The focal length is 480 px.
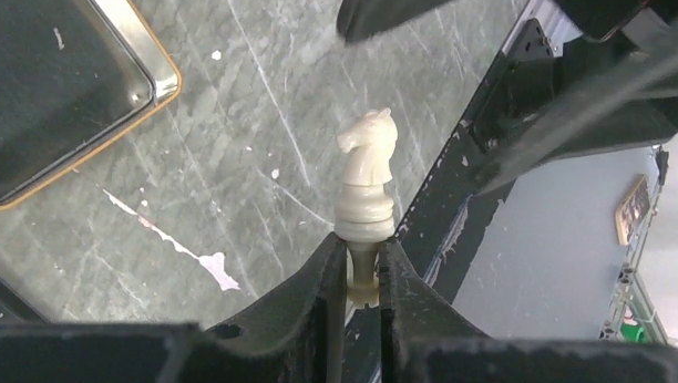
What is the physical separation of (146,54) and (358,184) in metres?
0.211

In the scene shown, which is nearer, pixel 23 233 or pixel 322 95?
pixel 23 233

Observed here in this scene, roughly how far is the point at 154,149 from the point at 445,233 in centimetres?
29.7

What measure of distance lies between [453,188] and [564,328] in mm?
333

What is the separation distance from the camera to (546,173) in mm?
617

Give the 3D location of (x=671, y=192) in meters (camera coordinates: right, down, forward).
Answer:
(0.756, 0.001, 1.013)

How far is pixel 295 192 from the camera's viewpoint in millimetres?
384

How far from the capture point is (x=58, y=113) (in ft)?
0.931

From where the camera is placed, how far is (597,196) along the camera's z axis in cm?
71.9

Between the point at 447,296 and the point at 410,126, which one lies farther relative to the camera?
the point at 447,296

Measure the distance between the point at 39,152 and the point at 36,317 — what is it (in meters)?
0.090

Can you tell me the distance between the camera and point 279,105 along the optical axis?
1.220 feet

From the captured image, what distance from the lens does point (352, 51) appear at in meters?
0.412

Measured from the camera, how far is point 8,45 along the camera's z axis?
269mm

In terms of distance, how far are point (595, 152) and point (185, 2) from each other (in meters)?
0.291

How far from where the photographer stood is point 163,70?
0.282 meters

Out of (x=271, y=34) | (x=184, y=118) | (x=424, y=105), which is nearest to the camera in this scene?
(x=184, y=118)

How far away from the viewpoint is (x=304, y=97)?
384 millimetres

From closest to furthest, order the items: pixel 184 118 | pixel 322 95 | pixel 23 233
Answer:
pixel 23 233 → pixel 184 118 → pixel 322 95

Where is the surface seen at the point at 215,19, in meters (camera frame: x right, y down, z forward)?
(-0.085, -0.120, 0.338)

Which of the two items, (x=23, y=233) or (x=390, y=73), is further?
(x=390, y=73)

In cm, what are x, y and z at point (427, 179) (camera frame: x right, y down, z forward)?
(9.0, -1.2, 47.8)

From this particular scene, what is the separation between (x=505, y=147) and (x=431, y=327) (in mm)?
39
